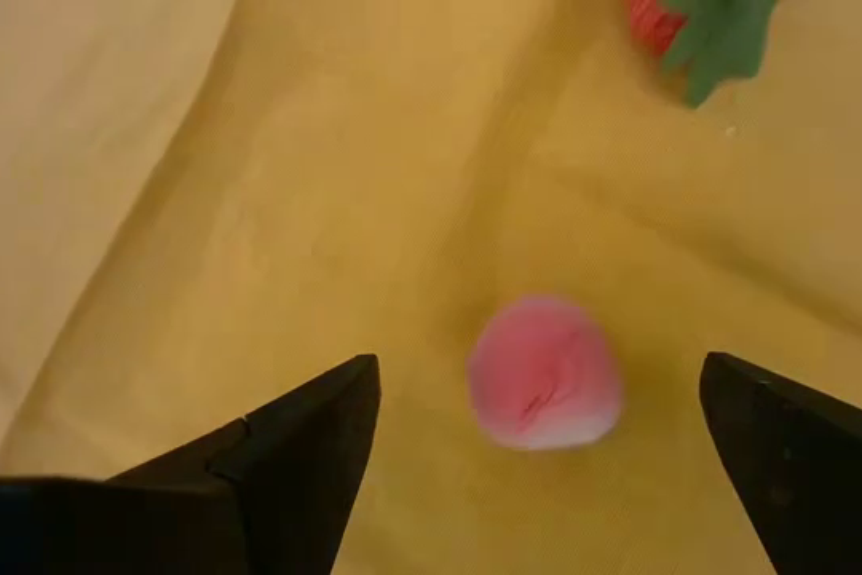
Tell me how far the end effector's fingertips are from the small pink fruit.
1.2 centimeters
